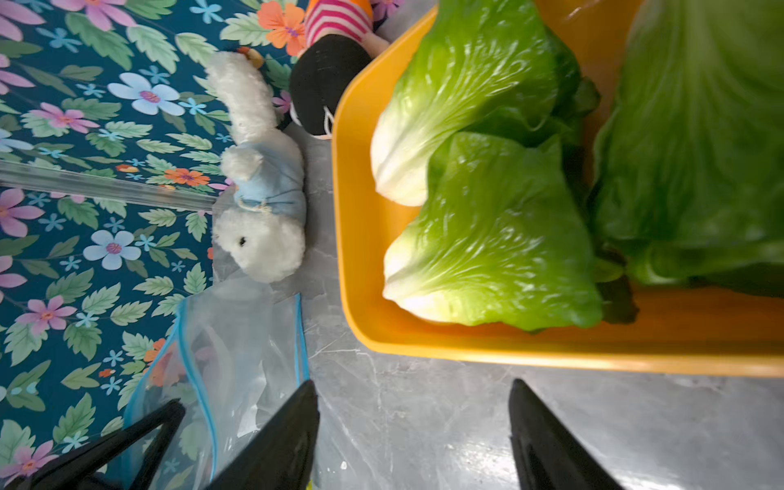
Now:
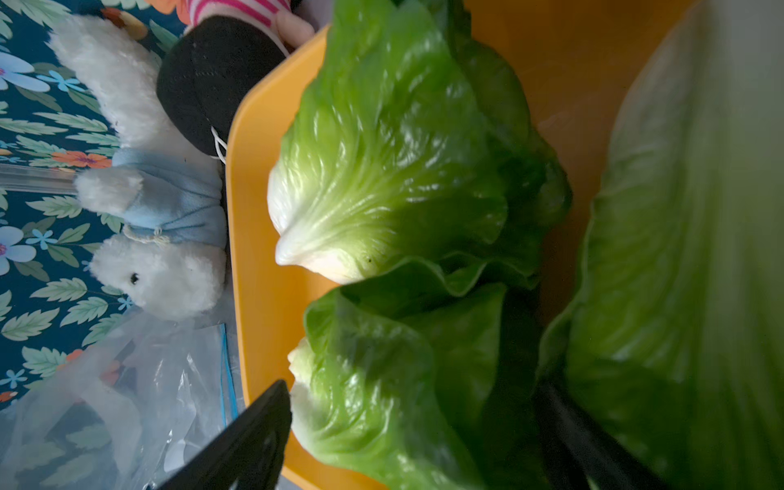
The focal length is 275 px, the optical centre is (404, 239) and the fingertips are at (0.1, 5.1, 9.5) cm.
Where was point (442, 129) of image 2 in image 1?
[518, 33]
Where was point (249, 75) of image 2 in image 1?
[355, 65]
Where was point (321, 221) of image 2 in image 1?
[426, 125]
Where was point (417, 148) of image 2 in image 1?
[499, 51]
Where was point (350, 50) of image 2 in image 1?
[460, 4]
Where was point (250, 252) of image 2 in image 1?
[350, 191]
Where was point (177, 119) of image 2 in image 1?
[300, 103]
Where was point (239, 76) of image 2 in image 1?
[349, 66]
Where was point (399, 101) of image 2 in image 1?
[491, 20]
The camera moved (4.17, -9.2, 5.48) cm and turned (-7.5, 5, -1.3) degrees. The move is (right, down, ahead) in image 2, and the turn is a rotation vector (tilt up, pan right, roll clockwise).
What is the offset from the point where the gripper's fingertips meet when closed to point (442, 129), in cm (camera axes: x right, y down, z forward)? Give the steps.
Same point in image 1: (518, 33)
Lens distortion: small, but non-square pixels can throw off triangulation
Depth ≈ 8.6 cm
Right of the camera ≈ 1.2 cm
Down from the camera ≈ -3.2 cm
From the fingertips = (right, down, depth) − fingertips = (1.2, -3.2, 8.6) − (0.1, 5.1, 9.5) = (1.1, -8.3, -0.9) cm
Is that point where the fingertips would close? no
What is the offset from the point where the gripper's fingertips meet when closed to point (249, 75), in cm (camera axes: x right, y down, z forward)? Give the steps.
Same point in image 1: (355, 65)
Lens distortion: small
With the camera's turn undone = (355, 65) rotated by (7.5, -5, 1.3) degrees = (328, 4)
Shift in x = 328 − 249 = 79 px
Pixels from centre = 328 − 404 = -76 px
Depth = (focal length × move right − pixels from centre × move ahead) / shift = (275 × 4.17 − (-76) × 5.48) / 79 = (1146.75 − (-416.48)) / 79 = 1563.23 / 79 = 19.8 cm
Right of the camera ≈ -11.2 cm
Down from the camera ≈ -11.0 cm
From the fingertips = (right, down, depth) − fingertips = (-11.2, -11.0, 19.8) − (0.1, 5.1, 9.5) = (-11.3, -16.1, 10.3) cm
Is that point where the fingertips would close? no
